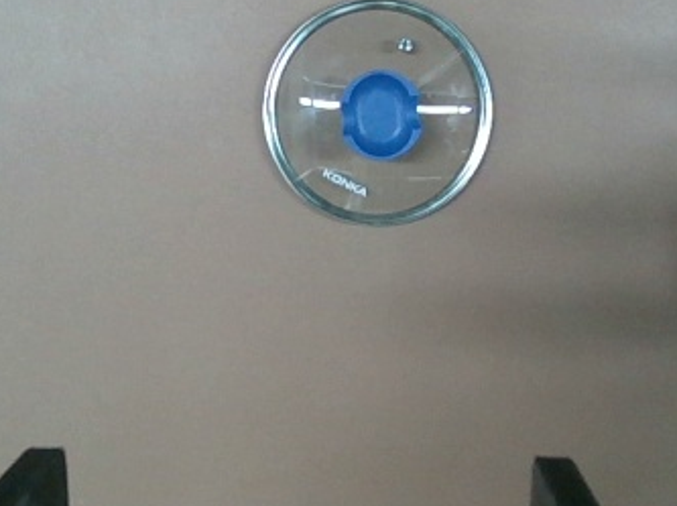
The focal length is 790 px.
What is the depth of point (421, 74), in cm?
60.2
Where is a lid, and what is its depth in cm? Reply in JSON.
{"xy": [377, 102], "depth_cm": 54.7}
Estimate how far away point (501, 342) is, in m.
0.630
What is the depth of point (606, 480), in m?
0.646
